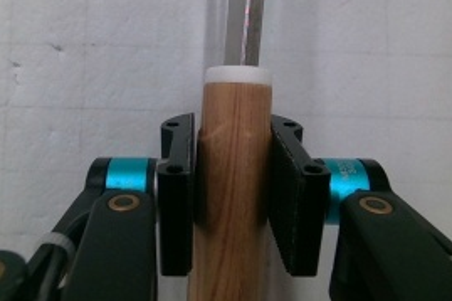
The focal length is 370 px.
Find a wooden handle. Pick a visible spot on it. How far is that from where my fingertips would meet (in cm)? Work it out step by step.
Where the fingertips would meet: pixel (224, 152), depth ≈ 11.4 cm
Wooden handle: pixel (226, 283), depth ≈ 8.0 cm
Ahead = object depth − fingertip depth = 8.0 − 11.4 = -3.4 cm
Right of the fingertips ≈ -0.2 cm
Down from the fingertips ≈ 2.7 cm
Total distance = √(ahead² + right² + down²) = √((-3.4)² + (-0.2)² + 2.7²) = 4.3 cm
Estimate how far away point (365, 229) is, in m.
0.060
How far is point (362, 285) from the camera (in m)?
0.063
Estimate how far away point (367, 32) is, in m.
0.115
